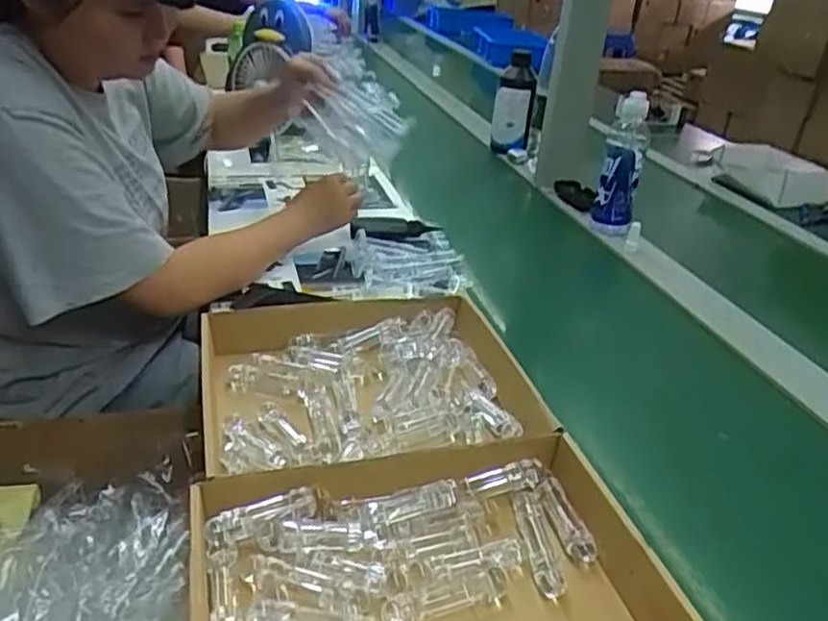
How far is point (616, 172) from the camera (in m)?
1.146
